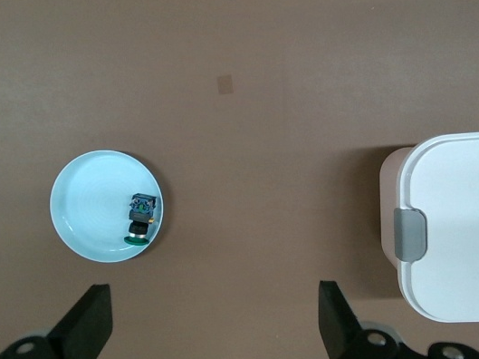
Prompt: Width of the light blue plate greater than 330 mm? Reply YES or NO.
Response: NO

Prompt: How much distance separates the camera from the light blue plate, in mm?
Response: approximately 583 mm

